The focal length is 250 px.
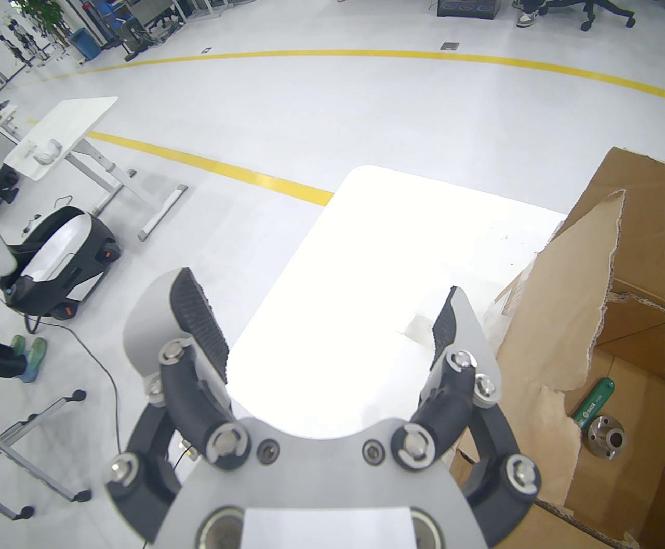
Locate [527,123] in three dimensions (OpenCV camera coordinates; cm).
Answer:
(111.7, -83.8, 127.7)

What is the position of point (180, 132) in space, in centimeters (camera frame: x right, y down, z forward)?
(-120.9, -120.6, 201.4)

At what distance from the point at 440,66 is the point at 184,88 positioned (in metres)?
2.36

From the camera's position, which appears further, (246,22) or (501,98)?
(246,22)

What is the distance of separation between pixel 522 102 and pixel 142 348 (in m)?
2.03

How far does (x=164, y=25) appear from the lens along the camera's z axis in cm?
327.6

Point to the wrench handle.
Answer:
(594, 396)

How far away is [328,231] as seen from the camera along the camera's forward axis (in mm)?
554

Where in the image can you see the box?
[565,332]

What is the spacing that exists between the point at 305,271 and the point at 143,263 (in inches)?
56.51

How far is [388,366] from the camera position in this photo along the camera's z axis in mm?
413

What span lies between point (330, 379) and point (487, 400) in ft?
1.24

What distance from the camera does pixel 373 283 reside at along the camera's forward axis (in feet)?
1.57

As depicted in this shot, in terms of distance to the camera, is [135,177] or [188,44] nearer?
[135,177]

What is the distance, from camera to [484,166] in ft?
4.02

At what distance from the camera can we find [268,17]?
2.63 m

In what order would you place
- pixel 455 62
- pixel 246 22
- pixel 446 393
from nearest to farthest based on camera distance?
pixel 446 393, pixel 455 62, pixel 246 22

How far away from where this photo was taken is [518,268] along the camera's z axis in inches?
16.61

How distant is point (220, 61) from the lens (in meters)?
2.41
